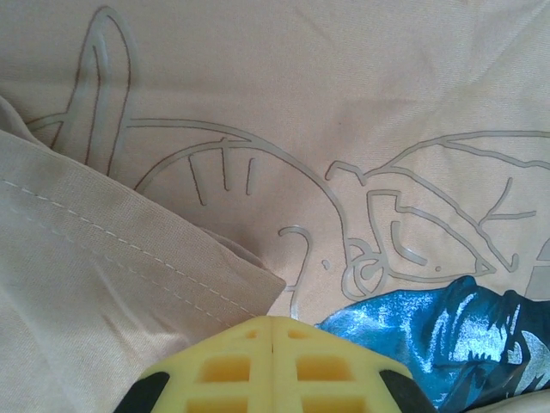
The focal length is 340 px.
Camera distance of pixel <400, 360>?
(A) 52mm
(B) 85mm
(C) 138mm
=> (C)
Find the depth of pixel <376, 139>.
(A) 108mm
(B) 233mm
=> (A)
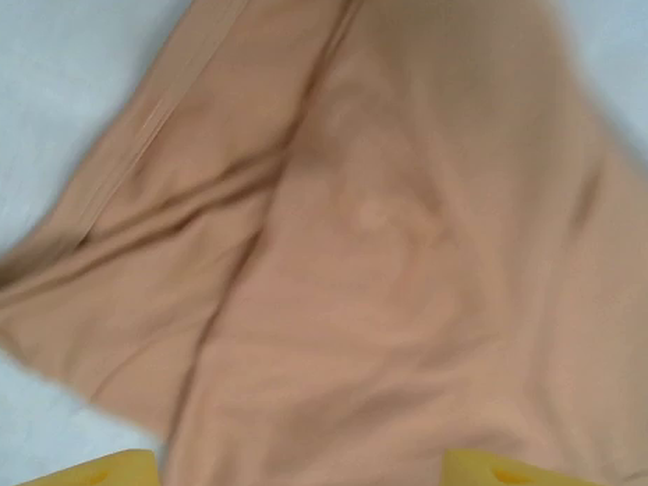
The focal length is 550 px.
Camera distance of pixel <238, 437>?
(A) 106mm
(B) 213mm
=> (B)
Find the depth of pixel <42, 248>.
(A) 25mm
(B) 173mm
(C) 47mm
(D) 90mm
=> (B)
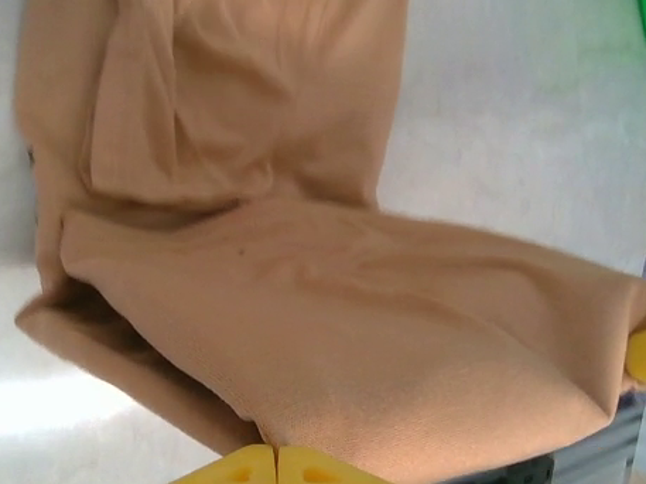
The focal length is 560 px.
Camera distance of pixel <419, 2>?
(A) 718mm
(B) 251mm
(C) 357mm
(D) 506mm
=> (C)
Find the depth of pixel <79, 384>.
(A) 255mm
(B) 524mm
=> (A)
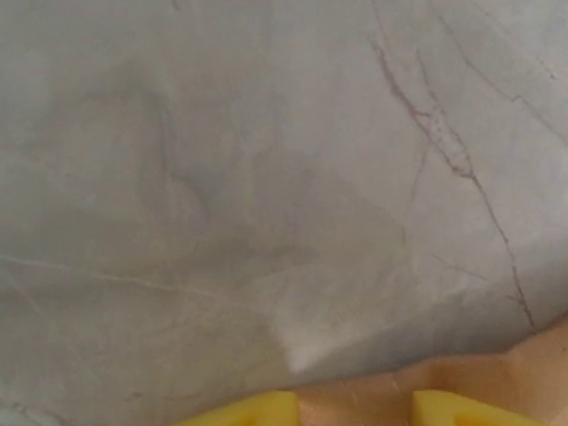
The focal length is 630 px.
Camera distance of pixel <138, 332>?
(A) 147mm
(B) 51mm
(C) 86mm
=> (C)
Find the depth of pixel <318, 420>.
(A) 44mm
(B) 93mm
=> (B)
